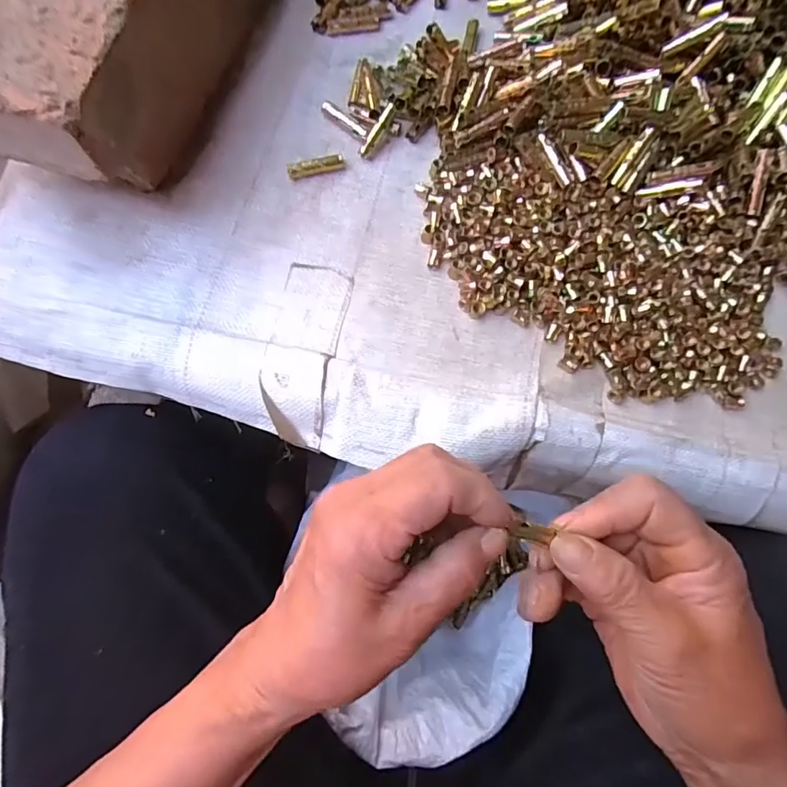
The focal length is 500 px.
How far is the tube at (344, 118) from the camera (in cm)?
36.0
